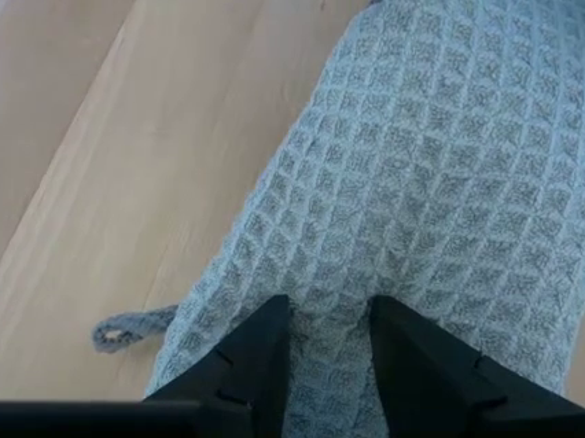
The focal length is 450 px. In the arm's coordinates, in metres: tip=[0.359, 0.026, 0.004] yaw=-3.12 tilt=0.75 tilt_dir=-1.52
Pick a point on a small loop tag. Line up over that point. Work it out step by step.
Small loop tag: pixel (131, 328)
Spot straight below the gripper: (333, 320)
Gap right in the picture ≈ -0.051 m
Gap up in the picture ≈ -0.001 m
Picture right, in the arm's axes = (cos(yaw), sin(yaw)) = (cos(-3.12), sin(-3.12)) = (-1.000, -0.022)
Picture up, in the arm's axes = (-sin(yaw), cos(yaw)) = (0.022, -1.000)
Move = gap right × picture right + gap up × picture up = -0.051 × (-1.000, -0.022) + (-0.001) × (0.022, -1.000) = (0.051, 0.002) m
Target = tip + move = (0.359, 0.026) + (0.051, 0.002) = (0.410, 0.028) m
Distance to move = √(0.051² + 0.002²) = 0.051 m
Lined up before the move (within 0.02 m)? 0.051 ≥ 0.02, so no
